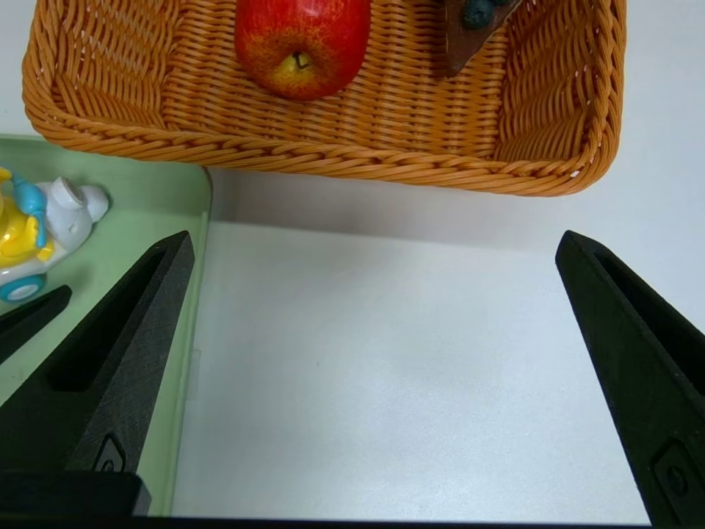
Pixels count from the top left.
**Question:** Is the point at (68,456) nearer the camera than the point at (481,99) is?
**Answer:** Yep.

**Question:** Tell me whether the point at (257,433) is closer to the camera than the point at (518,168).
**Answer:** Nope.

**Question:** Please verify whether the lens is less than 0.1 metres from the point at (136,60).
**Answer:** Nope.

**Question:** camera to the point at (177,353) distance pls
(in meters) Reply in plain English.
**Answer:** In camera coordinates, the point at (177,353) has a depth of 0.293 metres.

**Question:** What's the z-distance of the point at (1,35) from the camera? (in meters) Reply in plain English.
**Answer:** In camera coordinates, the point at (1,35) has a depth of 0.335 metres.

